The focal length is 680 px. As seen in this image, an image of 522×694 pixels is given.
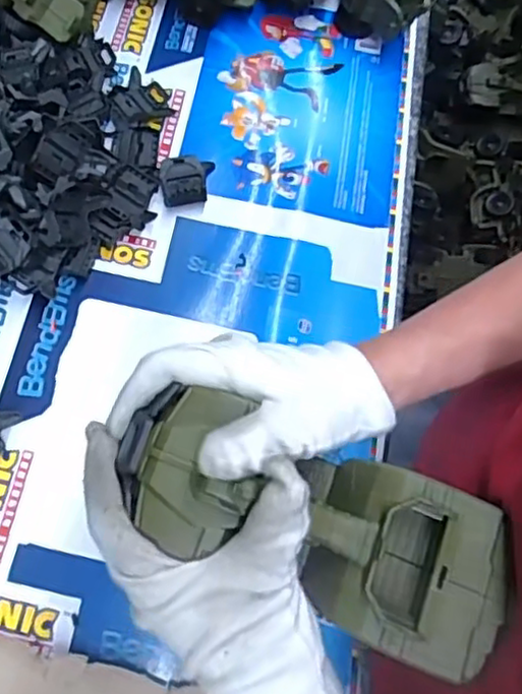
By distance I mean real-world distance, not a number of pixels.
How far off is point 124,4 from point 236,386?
50.1 centimetres

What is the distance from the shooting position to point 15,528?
51.1 cm

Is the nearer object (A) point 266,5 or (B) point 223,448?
(B) point 223,448

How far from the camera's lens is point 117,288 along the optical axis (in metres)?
0.572

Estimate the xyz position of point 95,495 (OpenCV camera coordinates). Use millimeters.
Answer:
(-81, 69, 337)

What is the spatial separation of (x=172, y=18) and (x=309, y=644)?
58.3cm

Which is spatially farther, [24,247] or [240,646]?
[24,247]

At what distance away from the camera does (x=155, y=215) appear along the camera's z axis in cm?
58.6

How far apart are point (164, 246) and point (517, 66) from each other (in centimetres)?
85.5

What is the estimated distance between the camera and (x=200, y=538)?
0.334m

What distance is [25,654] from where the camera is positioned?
0.487m

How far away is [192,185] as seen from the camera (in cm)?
59.1

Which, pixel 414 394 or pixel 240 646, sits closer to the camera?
pixel 240 646

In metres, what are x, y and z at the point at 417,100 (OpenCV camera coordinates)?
(0.157, -0.253, 0.677)

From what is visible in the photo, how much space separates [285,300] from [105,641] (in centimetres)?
29.0

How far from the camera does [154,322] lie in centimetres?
57.0

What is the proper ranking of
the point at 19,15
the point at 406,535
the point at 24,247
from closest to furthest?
1. the point at 406,535
2. the point at 24,247
3. the point at 19,15

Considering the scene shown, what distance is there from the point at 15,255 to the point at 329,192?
289mm

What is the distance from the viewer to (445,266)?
3.215 ft

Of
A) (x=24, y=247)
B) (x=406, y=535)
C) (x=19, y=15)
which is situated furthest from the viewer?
(x=19, y=15)

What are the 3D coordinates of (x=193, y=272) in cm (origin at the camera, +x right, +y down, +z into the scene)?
(-6.0, -6.7, 59.0)

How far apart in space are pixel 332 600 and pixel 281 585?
33mm

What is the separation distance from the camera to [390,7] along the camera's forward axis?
646 millimetres
